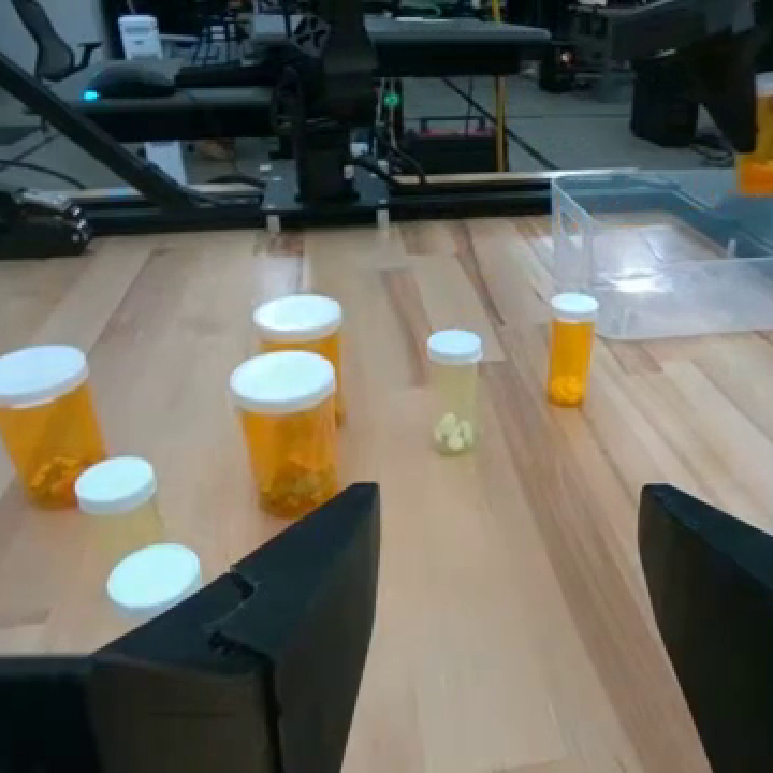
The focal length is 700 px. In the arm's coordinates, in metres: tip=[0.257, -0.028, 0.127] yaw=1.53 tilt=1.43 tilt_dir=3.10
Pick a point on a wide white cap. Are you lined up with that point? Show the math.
Wide white cap: pixel (117, 486)
Where the gripper would land, going straight down: below the picture
Error right in the picture: about -0.132 m
Error up in the picture: about 0.115 m
Picture right, in the arm's axes = (cos(yaw), sin(yaw)) = (cos(1.53), sin(1.53)) = (0.041, 0.999)
Picture up, in the arm's axes = (-sin(yaw), cos(yaw)) = (-0.999, 0.041)
Move = error right * picture right + error up * picture up = -0.132 * (0.041, 0.999) + 0.115 * (-0.999, 0.041) = (-0.120, -0.127) m
Target = tip + move = (0.257, -0.028) + (-0.120, -0.127) = (0.137, -0.155) m
Length of the move = sqrt((-0.120)^2 + (-0.127)^2) = 0.175 m
Lined up (within 0.02 m)? 0.175 >= 0.02, so no
